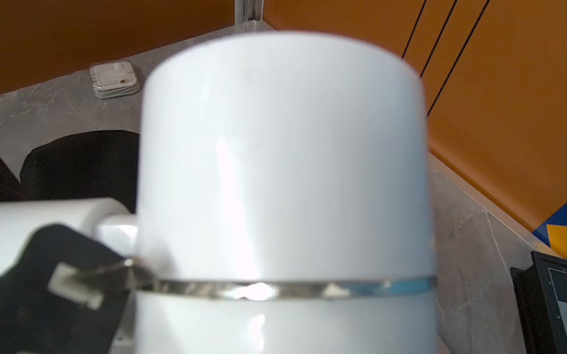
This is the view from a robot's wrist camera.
Operator: For this image, determine the depth of pixel (x=564, y=253). (Unit: centimetres) Tell me briefly.
Robot: Approximately 44.7 centimeters.
Operator: Compute the depth of pixel (x=517, y=184) in camera coordinates. (Unit: centimetres) Answer in a sentence.
Robot: Pixel (x=517, y=184) sits about 46.4 centimeters away.
Operator: Pixel (x=470, y=32) — depth? (Unit: centimetres) Tell me briefly.
Robot: 44.3 centimeters.
Operator: What distance is pixel (x=256, y=41) from the camera at? (Unit: centimetres) Tell me briefly.
Robot: About 5.7 centimeters from the camera.
Operator: how far apart pixel (x=256, y=41) and pixel (x=470, y=32)
(Unit: centimetres) Answer in a sentence.
Robot: I'd say 47.5 centimeters.
Operator: For this image, determine the depth of pixel (x=552, y=38). (Unit: centimetres) Answer in a sentence.
Robot: The depth is 38.1 centimeters.
